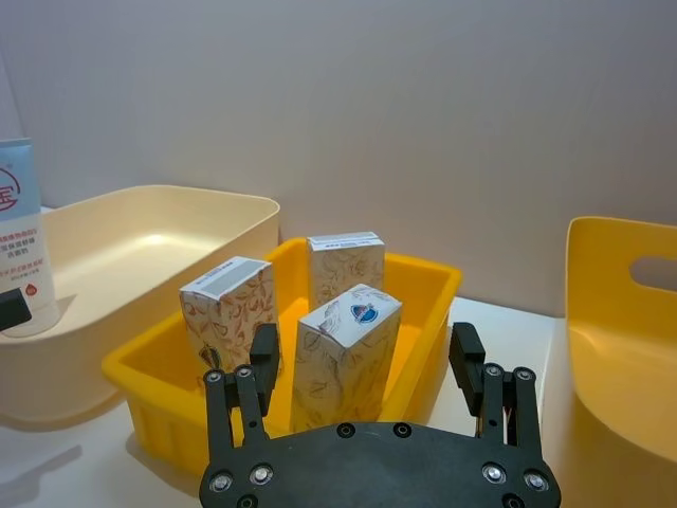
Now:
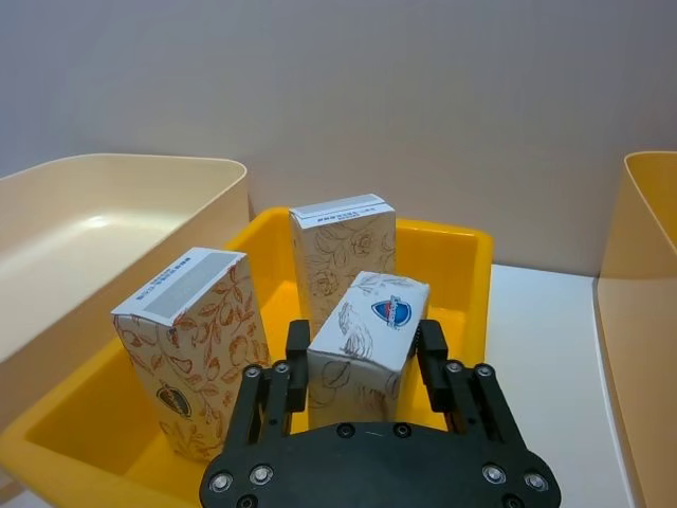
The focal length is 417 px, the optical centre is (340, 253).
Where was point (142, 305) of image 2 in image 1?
[199, 287]
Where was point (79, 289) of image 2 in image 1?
[139, 289]
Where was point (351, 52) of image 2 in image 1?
[369, 124]
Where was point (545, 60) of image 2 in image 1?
[515, 141]
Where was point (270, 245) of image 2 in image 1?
[291, 266]
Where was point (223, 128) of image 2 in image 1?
[265, 173]
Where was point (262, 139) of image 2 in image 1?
[295, 184]
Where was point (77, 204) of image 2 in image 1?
[142, 224]
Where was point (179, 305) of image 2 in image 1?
[223, 289]
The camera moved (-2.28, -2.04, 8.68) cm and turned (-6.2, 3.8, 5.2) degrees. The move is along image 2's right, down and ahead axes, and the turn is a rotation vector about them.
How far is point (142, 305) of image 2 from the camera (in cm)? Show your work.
Match in image 1: (199, 287)
Lens distortion: small
Without the rotation = (199, 287) rotated by (6.2, -3.8, -5.2) degrees = (170, 256)
Disparity in y = 256 − 305 = -49 px
Pixels from centre = 256 − 253 = 3 px
Depth = (focal length × move down − pixels from centre × move ahead) ÷ disparity = (417 × (-2.04) − 3 × 8.68) ÷ (-49) = (-850.68 − 26.04) ÷ (-49) = -876.72 ÷ (-49) = 17.9 cm
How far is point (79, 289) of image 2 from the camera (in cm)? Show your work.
Match in image 1: (139, 289)
Lens distortion: small
Without the rotation = (139, 289) rotated by (6.2, -3.8, -5.2) degrees = (107, 264)
Disparity in x = 107 − 79 = 28 px
Pixels from centre = 107 − 340 = -233 px
Depth = (focal length × move right − pixels from centre × move ahead) ÷ disparity = (417 × (-2.28) − (-233) × 8.68) ÷ 28 = (-950.76 − (-2022.44)) ÷ 28 = 1071.68 ÷ 28 = 38.3 cm
